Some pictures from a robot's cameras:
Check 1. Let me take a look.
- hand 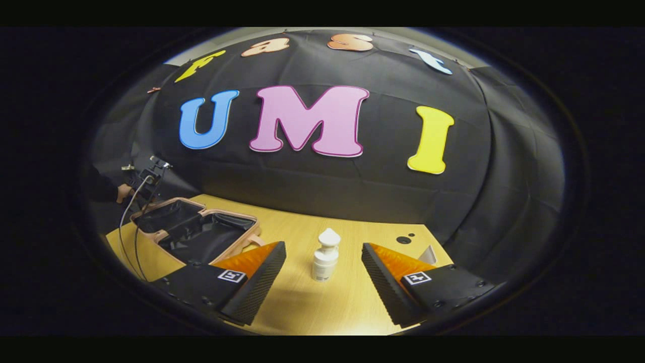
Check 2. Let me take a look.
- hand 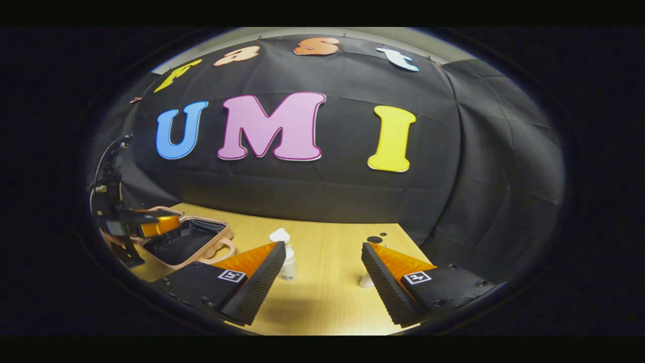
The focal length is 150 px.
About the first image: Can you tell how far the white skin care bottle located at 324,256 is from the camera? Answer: 24.8 cm
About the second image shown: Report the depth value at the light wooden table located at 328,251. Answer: 42.0 cm
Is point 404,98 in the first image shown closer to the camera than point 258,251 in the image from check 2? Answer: No
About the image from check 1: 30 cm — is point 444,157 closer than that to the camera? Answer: No
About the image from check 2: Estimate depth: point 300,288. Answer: 26.7 cm
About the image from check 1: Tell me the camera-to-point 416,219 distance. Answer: 55.5 cm
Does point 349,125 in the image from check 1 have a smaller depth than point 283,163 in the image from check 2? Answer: Yes
